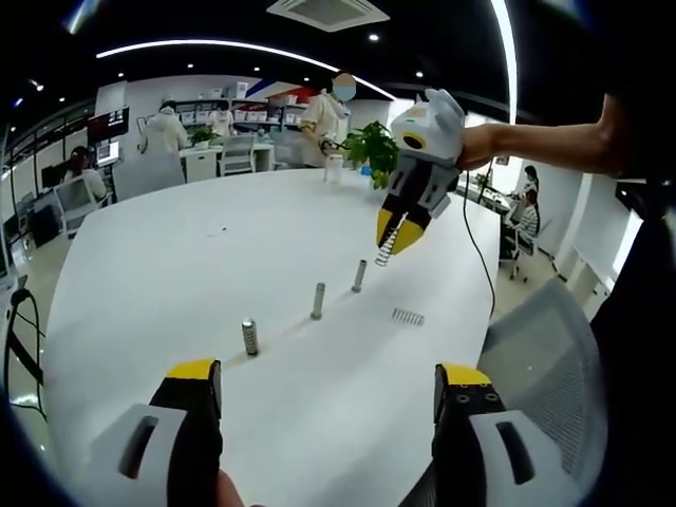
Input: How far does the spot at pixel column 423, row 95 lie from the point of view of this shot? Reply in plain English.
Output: About 429.7 centimetres.
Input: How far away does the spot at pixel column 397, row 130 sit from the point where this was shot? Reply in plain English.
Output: Close to 20.3 centimetres.
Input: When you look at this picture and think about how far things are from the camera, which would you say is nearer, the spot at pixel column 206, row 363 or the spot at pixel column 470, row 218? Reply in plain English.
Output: Pretty sure it's the spot at pixel column 206, row 363.
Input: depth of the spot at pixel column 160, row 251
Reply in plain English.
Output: 38.2 centimetres or so.
